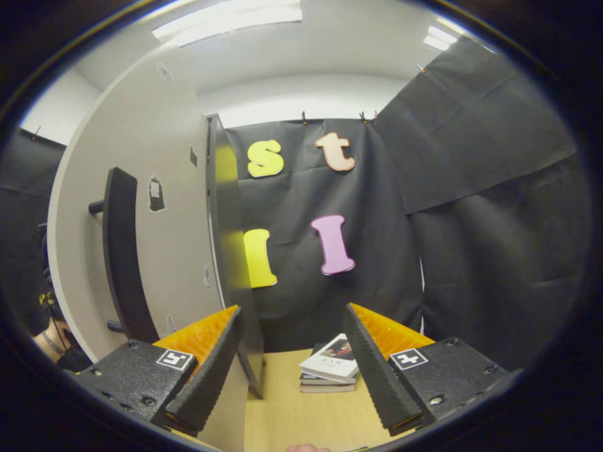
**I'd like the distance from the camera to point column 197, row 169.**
approximately 353 mm

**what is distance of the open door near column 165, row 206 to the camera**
approximately 211 mm

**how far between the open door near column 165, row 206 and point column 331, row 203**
approximately 768 mm

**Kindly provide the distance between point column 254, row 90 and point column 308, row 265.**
approximately 1292 mm

